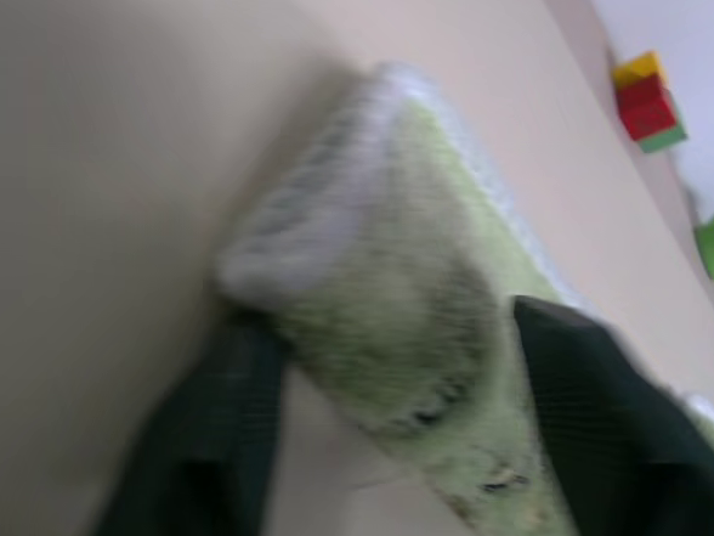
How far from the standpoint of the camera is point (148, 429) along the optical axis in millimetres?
69

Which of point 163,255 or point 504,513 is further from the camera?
point 504,513

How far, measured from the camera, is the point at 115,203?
0.08m

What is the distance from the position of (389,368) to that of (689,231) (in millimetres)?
585

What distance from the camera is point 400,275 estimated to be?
9.6cm

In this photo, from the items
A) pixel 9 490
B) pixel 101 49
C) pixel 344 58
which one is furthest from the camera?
pixel 344 58

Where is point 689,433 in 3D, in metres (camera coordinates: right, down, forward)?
(0.046, 0.023, 0.065)

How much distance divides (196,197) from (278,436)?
4.4 centimetres

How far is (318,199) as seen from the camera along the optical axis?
92 mm

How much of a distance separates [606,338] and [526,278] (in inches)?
2.34

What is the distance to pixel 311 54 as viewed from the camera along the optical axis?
118 mm

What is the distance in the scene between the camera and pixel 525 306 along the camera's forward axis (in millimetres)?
91

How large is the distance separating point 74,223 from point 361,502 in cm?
6.9

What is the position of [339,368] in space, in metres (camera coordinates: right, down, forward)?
(-0.003, 0.019, 0.091)

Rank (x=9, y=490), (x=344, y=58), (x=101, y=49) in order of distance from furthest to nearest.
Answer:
1. (x=344, y=58)
2. (x=101, y=49)
3. (x=9, y=490)

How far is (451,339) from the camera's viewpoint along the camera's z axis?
0.10 meters

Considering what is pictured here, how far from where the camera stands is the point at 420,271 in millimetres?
99

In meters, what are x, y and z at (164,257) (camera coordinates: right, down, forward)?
(-0.032, -0.002, 0.080)

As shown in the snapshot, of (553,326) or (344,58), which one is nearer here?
(553,326)

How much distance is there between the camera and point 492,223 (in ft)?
0.42

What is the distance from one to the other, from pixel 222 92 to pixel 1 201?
0.148 feet

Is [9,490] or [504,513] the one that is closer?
[9,490]

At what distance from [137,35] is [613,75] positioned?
0.48 meters
